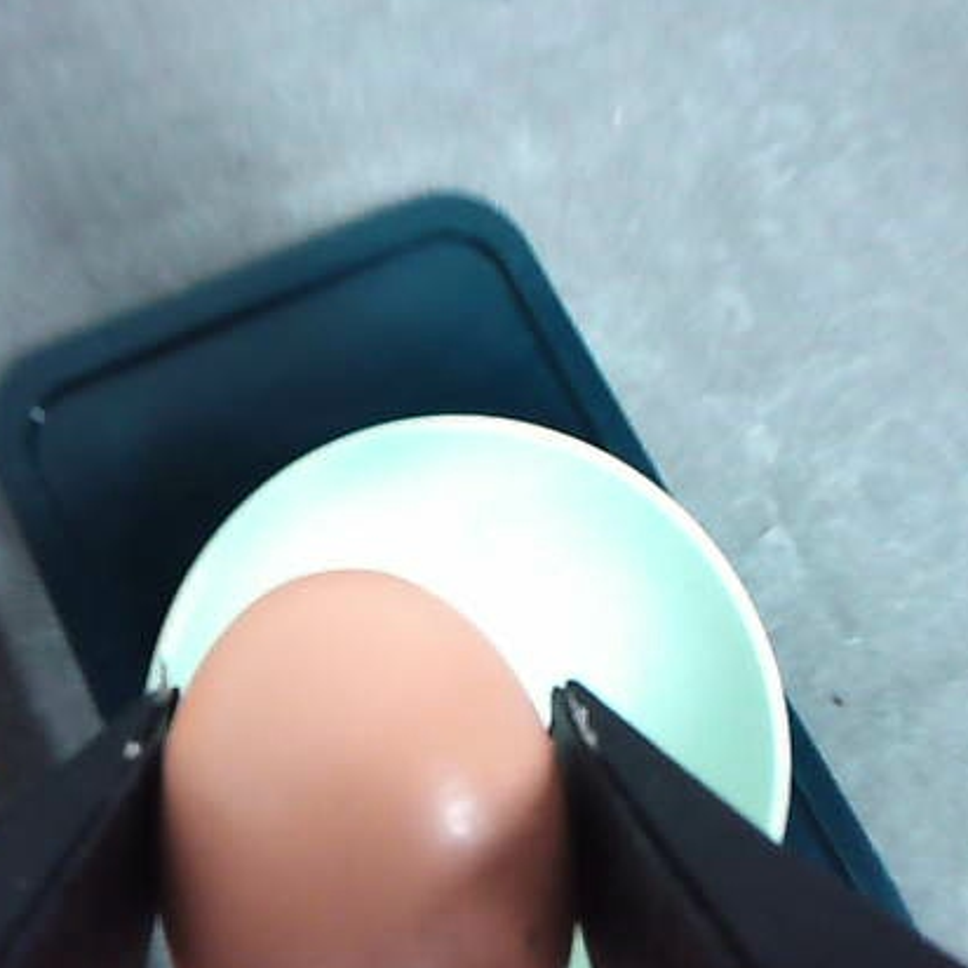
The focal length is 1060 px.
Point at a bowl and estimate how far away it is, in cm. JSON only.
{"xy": [607, 581], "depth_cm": 26.5}
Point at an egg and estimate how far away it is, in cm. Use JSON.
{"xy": [365, 804], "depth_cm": 9.8}
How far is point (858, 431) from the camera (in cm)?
32.1
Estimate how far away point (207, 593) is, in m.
0.231
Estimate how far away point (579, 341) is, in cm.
31.0
